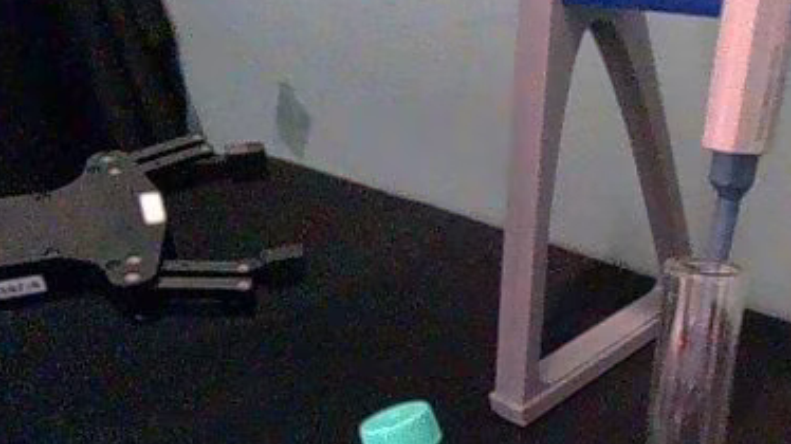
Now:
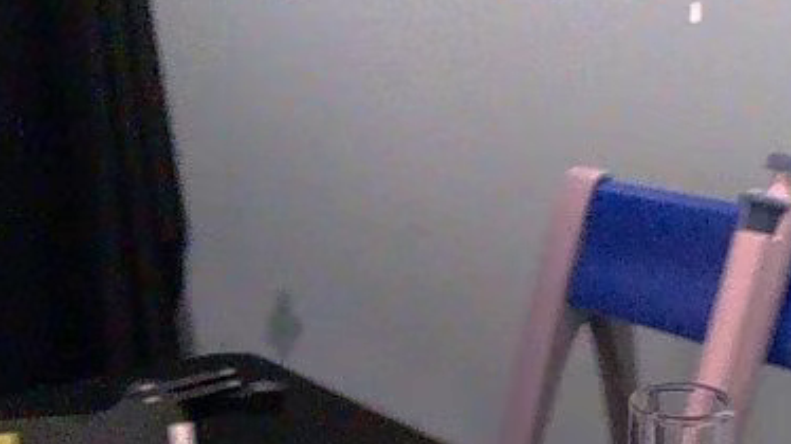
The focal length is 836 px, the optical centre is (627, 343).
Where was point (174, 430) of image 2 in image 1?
[144, 200]
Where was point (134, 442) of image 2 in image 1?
[100, 216]
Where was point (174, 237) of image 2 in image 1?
[161, 41]
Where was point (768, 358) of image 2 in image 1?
out of view
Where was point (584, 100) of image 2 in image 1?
out of view
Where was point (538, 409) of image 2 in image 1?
[544, 133]
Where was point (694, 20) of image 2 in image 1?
out of view
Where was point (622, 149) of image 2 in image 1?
out of view
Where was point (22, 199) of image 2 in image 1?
out of view
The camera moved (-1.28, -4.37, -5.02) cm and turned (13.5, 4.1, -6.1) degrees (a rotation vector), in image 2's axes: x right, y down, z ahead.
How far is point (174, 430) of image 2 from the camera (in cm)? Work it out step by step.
Match in image 1: (144, 200)
Lens distortion: small
With the camera's turn undone = (144, 200) rotated by (-13.5, -4.1, 6.1) degrees = (79, 341)
Parallax in x = 79 - 174 = -95 px
Pixels from centre = 79 - 627 = -548 px
Depth = (focal length · move right - pixels from centre · move ahead) / parallax = (836 · (-1.28) - (-548) · (-5.02)) / (-95) = (-1070.08 - 2750.96) / (-95) = -3821.04 / (-95) = 40.2 cm
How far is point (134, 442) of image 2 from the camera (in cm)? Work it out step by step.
Match in image 1: (100, 216)
Lens distortion: small
With the camera's turn undone = (100, 216) rotated by (-13.5, -4.1, 6.1) degrees = (29, 352)
Parallax in x = 29 - 134 = -105 px
Pixels from centre = 29 - 627 = -598 px
Depth = (focal length · move right - pixels from centre · move ahead) / parallax = (836 · (-1.28) - (-598) · (-5.02)) / (-105) = (-1070.08 - 3001.96) / (-105) = -4072.04 / (-105) = 38.8 cm
